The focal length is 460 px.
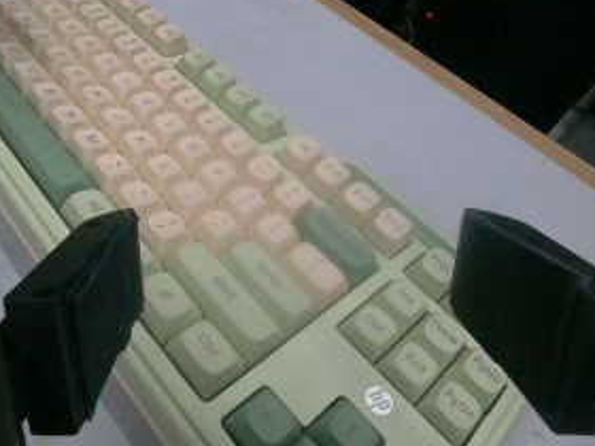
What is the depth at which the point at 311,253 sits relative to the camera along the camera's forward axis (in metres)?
0.188

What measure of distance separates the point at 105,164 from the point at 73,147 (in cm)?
1.9

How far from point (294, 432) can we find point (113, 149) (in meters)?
0.137

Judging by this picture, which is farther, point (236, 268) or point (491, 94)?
point (491, 94)

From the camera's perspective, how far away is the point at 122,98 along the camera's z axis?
0.225m

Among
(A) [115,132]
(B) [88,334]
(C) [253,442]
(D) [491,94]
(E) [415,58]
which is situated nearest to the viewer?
(B) [88,334]

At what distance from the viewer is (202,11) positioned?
1.280ft

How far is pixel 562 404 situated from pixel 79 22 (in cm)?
28.7

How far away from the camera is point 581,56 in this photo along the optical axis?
4.826 ft

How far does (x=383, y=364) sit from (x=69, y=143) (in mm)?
157

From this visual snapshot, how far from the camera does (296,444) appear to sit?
0.139m

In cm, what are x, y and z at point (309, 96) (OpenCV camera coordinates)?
(0.8, -9.5, 34.8)

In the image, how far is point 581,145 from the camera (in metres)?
1.523

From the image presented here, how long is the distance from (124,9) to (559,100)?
62.94 inches

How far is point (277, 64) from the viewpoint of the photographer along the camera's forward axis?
367 mm

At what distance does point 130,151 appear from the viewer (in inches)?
7.81

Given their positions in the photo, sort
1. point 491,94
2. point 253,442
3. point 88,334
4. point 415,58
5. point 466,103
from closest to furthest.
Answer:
point 88,334 < point 253,442 < point 466,103 < point 415,58 < point 491,94

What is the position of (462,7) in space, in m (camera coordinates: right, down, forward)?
(0.614, -0.811, 1.784)

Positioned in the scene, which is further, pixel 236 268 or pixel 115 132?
pixel 115 132

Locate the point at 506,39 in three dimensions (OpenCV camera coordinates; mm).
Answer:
(721, -638, 1659)

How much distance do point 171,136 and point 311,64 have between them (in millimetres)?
210

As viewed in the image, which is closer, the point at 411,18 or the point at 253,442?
the point at 253,442

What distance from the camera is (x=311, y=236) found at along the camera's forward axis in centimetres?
19.5
